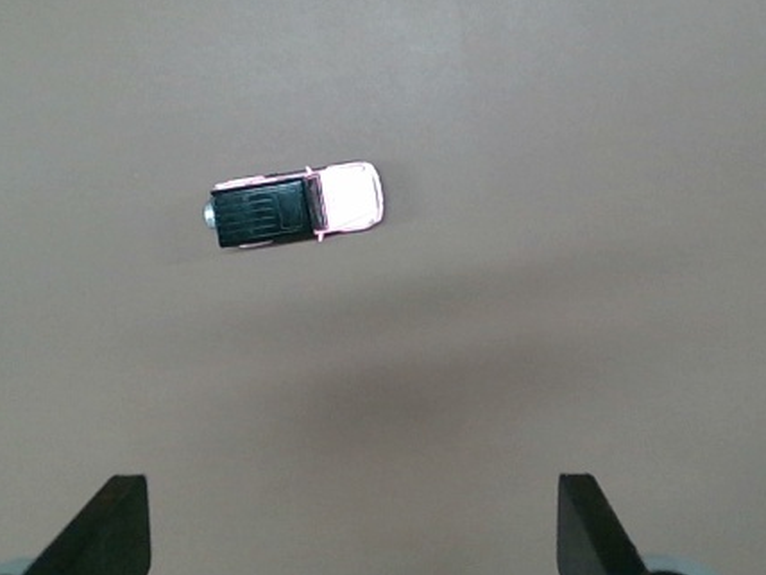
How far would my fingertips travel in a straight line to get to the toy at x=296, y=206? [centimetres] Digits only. 35.5
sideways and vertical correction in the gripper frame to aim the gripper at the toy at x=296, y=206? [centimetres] left: 6.5 / up: 4.6
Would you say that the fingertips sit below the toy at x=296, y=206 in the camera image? yes
